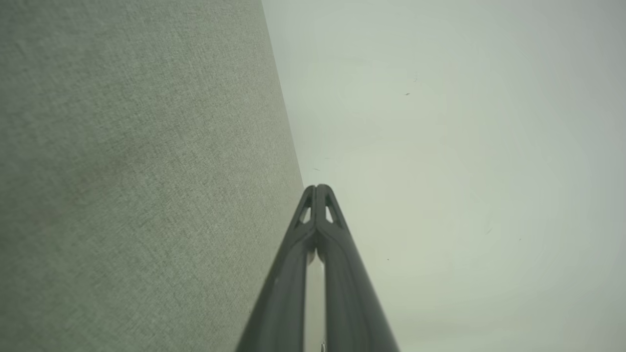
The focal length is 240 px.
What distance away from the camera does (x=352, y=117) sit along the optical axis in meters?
0.506

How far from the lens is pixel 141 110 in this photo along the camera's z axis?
0.150 m

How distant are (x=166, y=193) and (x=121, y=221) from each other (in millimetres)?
36

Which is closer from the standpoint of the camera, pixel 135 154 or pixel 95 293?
pixel 95 293

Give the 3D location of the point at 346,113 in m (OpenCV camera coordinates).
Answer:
(0.072, -0.154, 0.504)

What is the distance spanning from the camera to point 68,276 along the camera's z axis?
0.359 ft

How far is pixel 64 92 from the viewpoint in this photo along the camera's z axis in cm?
11.0

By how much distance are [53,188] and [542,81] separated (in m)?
0.683

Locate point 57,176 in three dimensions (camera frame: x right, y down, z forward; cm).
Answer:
(-12.2, -0.5, 10.7)

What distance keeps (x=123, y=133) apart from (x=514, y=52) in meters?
0.601

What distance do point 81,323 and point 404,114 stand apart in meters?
0.537

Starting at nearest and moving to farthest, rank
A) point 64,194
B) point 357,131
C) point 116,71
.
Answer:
point 64,194 → point 116,71 → point 357,131

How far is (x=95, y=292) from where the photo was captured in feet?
0.394

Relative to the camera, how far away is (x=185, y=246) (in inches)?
7.05

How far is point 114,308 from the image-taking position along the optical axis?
0.129 meters

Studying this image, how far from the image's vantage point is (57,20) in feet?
0.351

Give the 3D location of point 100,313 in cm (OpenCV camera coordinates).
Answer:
(-11.6, 6.9, 12.2)

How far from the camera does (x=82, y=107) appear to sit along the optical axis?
0.118 m

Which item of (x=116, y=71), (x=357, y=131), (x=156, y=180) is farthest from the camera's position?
(x=357, y=131)

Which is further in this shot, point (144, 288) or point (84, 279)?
point (144, 288)

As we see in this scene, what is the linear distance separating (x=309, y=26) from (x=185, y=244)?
45.0 cm

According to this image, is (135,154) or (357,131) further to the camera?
(357,131)

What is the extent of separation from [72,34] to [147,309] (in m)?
0.163
